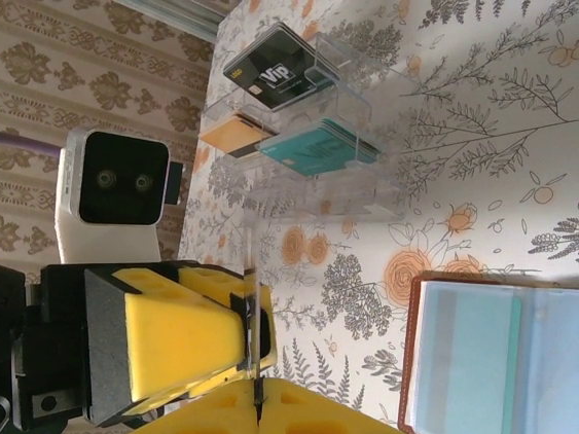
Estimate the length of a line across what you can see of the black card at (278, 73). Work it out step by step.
Real size ≈ 5.1 cm
Edges: (252, 43), (298, 96)
Apparent size = √((298 − 252)² + (96 − 43)²) = 70 px
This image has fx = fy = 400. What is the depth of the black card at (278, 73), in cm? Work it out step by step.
Depth = focal length × real size / apparent size = 400 × 5.1 / 70 = 29.1 cm
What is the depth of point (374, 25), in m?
0.353
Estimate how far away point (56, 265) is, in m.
0.166
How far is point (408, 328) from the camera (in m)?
0.268
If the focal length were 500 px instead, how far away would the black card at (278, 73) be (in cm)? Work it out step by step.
Depth = focal length × real size / apparent size = 500 × 5.1 / 70 = 36.4 cm
